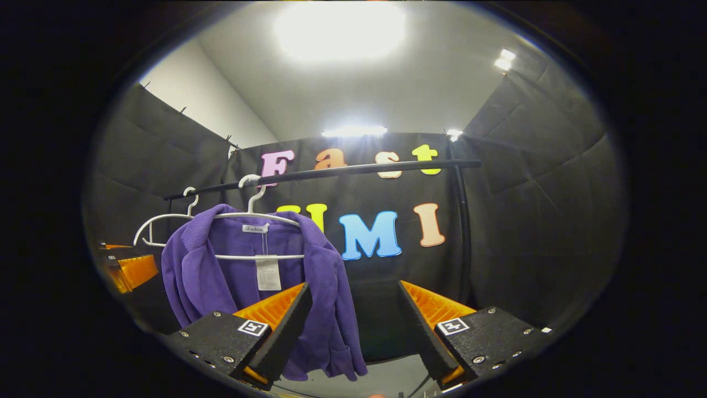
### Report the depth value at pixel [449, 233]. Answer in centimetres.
98.0

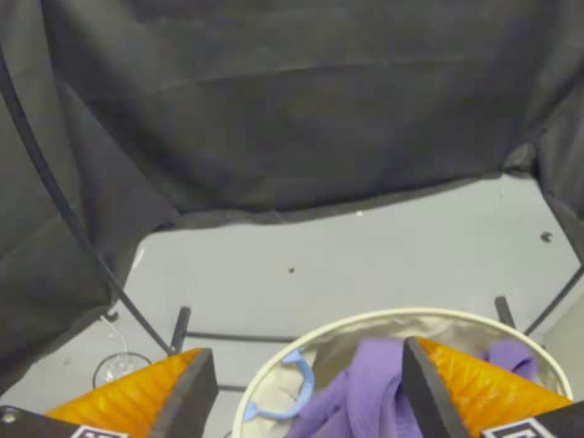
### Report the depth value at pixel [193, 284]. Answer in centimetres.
105.7

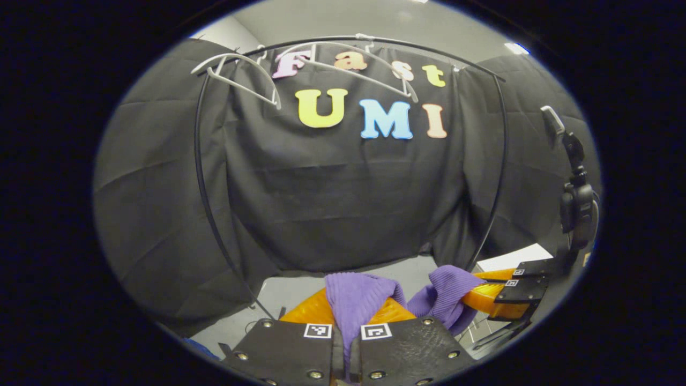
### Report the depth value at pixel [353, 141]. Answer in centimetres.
91.3

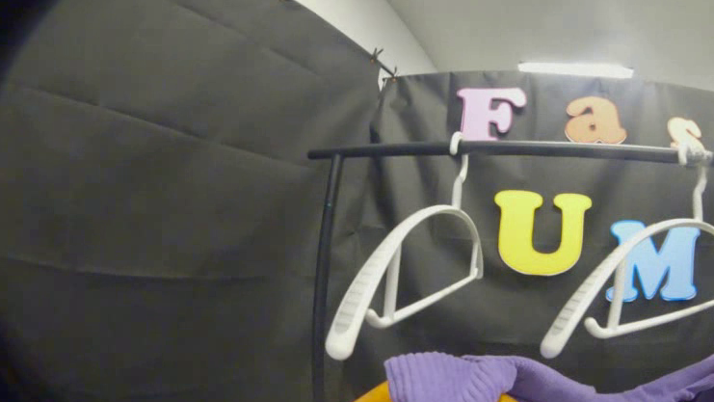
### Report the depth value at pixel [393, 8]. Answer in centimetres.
228.5

